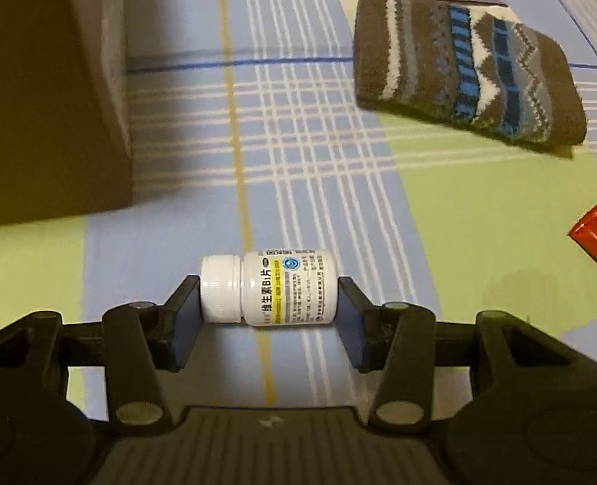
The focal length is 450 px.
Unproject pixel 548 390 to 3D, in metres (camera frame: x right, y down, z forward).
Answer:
(0.042, 0.027, 0.064)

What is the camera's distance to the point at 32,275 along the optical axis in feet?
0.53

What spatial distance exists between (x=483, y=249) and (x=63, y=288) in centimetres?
18.4

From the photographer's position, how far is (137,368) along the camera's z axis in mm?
76

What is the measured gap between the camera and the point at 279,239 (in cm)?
18.5

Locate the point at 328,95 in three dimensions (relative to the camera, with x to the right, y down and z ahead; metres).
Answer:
(0.016, -0.075, 0.220)

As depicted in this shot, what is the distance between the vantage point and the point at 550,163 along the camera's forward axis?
0.734 feet

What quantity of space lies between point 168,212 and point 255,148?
5.1cm

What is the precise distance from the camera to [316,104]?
0.712ft

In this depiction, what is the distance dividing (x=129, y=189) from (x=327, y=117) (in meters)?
0.10

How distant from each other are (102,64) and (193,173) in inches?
2.92

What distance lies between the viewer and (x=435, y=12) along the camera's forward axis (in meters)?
0.23

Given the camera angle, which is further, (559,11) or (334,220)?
(559,11)

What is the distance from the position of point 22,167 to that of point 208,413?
0.394 feet

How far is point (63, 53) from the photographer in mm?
96

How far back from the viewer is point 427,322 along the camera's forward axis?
0.10 meters

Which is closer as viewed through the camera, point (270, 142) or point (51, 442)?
point (51, 442)

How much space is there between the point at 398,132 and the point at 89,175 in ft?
0.49

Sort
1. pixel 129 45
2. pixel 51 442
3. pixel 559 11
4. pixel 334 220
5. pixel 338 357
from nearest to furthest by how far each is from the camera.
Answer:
pixel 51 442, pixel 338 357, pixel 334 220, pixel 129 45, pixel 559 11

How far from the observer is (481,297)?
0.19 meters

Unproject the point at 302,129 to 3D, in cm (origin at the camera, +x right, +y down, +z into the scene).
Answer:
(0.2, -5.4, 21.0)

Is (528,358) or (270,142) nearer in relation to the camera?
(528,358)

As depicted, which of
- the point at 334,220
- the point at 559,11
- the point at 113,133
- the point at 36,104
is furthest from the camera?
the point at 559,11
